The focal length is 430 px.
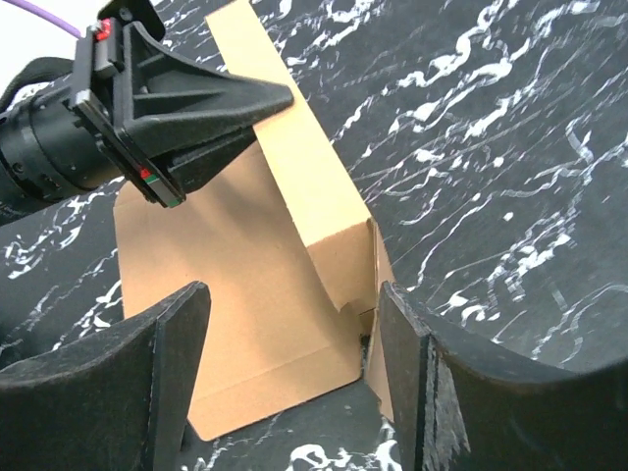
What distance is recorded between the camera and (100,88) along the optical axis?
0.741ft

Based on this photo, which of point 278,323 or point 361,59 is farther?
point 361,59

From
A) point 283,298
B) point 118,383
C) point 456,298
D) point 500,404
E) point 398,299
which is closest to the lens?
point 500,404

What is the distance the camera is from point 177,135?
210 mm

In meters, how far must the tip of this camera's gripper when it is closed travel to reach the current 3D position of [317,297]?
0.150

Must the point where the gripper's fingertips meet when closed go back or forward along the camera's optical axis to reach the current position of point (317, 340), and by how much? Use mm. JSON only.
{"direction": "forward", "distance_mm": 135}

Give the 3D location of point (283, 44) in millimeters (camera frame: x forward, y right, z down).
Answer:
(463, -34, -207)

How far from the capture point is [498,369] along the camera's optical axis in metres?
0.068

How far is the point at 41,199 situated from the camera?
244 mm

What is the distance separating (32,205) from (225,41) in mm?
149

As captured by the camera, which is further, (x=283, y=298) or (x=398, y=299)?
(x=283, y=298)

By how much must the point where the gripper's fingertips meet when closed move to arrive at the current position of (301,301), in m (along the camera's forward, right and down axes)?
(0.149, -0.001, 0.027)

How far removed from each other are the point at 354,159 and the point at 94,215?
9.92 inches

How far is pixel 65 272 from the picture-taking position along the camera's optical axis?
0.378 meters

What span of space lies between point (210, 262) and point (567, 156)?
0.919ft

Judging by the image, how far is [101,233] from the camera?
1.281 feet

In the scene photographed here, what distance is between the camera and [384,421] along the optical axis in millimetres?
254

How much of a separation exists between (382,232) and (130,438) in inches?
10.02

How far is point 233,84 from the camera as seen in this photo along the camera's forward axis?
22.5cm

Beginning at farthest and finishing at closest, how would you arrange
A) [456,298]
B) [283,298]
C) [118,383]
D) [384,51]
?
[384,51] → [283,298] → [456,298] → [118,383]

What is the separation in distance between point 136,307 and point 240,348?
3.91 inches

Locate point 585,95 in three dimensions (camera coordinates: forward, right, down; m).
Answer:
(0.333, 0.214, -0.110)

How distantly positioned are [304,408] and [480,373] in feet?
0.740

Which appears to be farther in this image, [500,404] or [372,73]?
[372,73]

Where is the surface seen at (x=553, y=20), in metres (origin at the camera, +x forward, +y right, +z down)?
(0.382, 0.216, -0.194)

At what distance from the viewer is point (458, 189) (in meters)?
0.320

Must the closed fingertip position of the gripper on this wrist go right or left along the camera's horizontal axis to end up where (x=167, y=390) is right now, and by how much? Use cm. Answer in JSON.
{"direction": "left", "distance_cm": 2.8}
